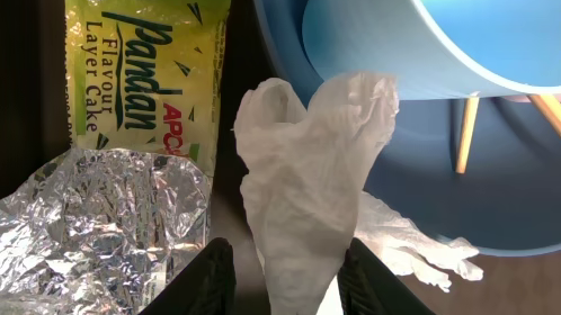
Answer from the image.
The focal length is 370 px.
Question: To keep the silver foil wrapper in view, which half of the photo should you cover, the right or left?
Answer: Right.

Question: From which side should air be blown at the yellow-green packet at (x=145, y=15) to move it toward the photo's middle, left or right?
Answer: Left.

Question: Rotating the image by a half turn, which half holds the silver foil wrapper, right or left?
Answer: Right.

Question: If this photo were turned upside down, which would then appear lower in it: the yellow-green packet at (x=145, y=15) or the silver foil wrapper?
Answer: The yellow-green packet.

